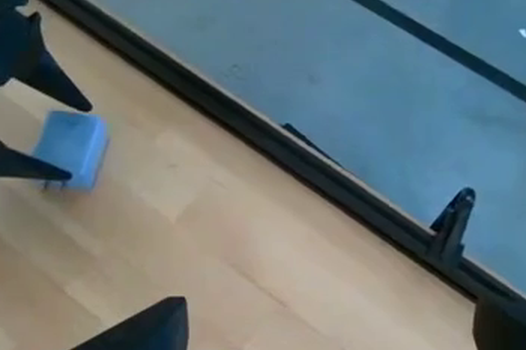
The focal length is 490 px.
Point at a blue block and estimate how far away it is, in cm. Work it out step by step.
Position in the image: (71, 147)
Edge pixels: (41, 139), (100, 157)
Span in the image = √((100 - 41)² + (157 - 139)²) = 62 px
Actual span ≈ 4.8 cm
Distance = focal length · actual span / span in the image = 490 · 4.8 / 62 = 37.9 cm
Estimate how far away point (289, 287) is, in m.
0.390
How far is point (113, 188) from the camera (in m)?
0.406
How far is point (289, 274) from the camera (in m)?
0.394
